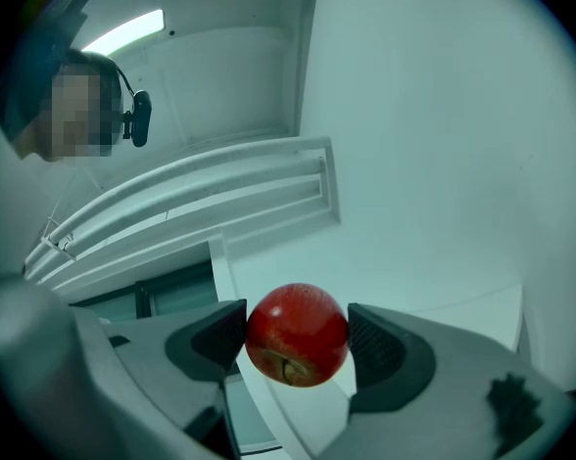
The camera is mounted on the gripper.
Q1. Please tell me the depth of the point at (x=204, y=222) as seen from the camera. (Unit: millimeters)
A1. 1150

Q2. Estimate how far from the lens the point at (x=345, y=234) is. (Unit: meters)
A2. 1.16

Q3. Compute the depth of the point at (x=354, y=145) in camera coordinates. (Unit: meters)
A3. 0.76

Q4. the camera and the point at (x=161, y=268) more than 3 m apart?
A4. no

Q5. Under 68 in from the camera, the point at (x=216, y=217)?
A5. yes

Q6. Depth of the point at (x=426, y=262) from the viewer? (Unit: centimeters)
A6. 54

